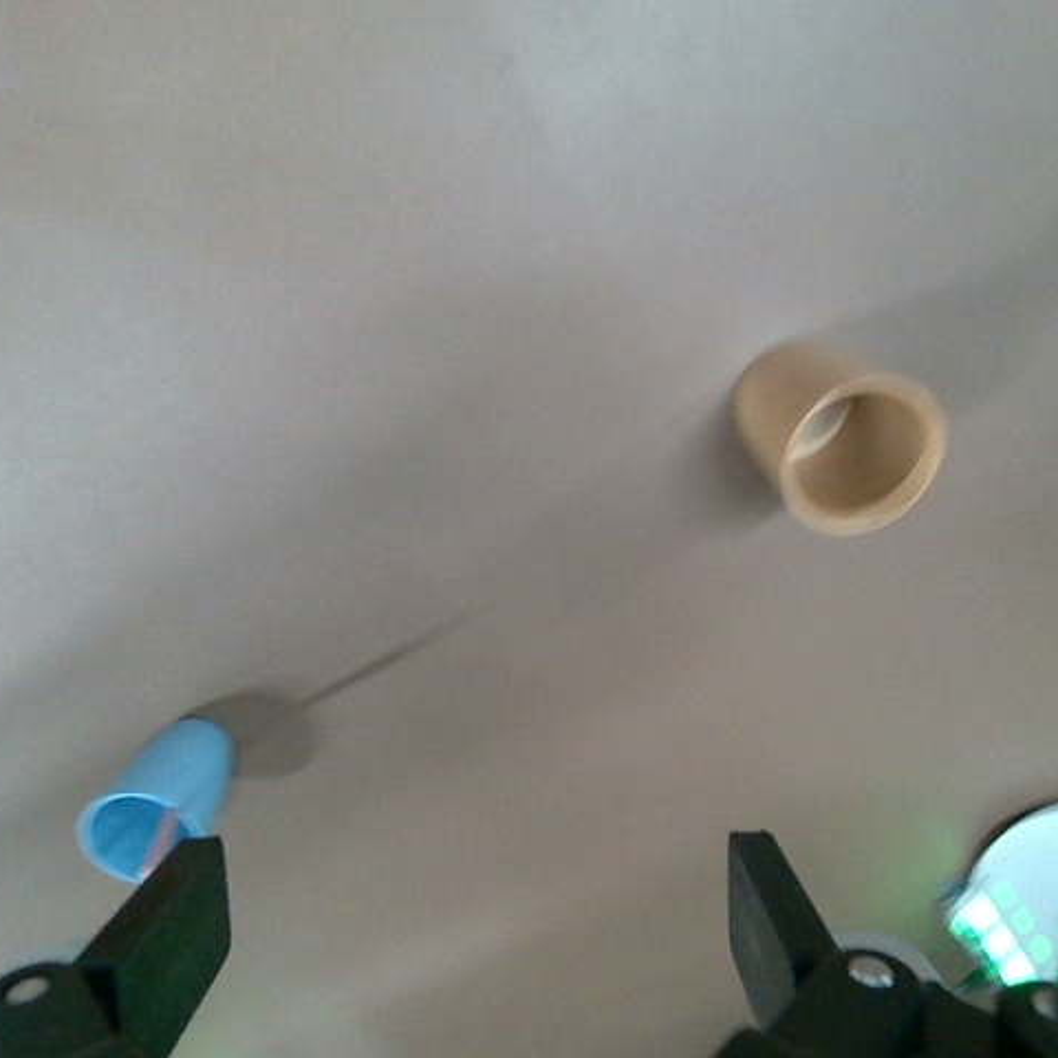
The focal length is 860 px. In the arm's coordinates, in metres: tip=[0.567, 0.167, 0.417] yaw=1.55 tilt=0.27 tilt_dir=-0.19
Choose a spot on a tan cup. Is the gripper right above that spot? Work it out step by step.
Tan cup: at (847, 435)
Where the gripper would land: (542, 384)
Error right in the image: about 0.189 m
Error up in the image: about -0.025 m
Image right, in the arm's axes = (cos(yaw), sin(yaw)) = (cos(1.55), sin(1.55)) = (0.021, 1.000)
Image up, in the arm's axes = (-sin(yaw), cos(yaw)) = (-1.000, 0.021)
Move = error right * image right + error up * image up = 0.189 * (0.021, 1.000) + (-0.025) * (-1.000, 0.021) = (0.029, 0.188) m
Goal = tip + move = (0.567, 0.167) + (0.029, 0.188) = (0.596, 0.355) m
Length of the move = sqrt(0.029^2 + 0.188^2) = 0.190 m
Lined up (within 0.02 m)? 0.190 >= 0.02, so no
